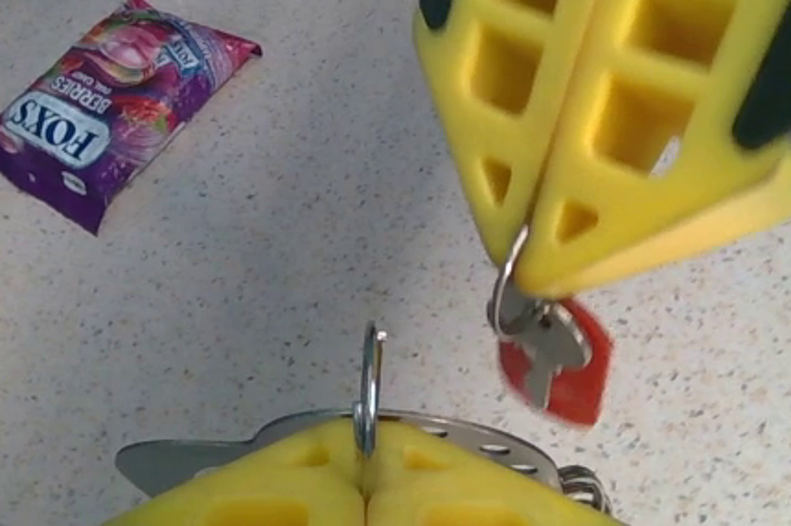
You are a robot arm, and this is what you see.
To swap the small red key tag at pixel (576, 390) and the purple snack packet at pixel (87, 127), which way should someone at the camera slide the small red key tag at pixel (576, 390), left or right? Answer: left
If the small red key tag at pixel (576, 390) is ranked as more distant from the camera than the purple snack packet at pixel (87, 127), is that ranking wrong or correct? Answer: wrong
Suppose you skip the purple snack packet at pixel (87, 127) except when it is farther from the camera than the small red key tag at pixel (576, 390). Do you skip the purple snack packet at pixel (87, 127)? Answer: no
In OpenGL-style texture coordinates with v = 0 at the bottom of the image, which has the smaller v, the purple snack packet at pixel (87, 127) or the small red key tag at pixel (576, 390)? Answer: the small red key tag
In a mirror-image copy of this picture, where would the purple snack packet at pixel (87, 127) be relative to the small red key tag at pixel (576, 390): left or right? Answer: right
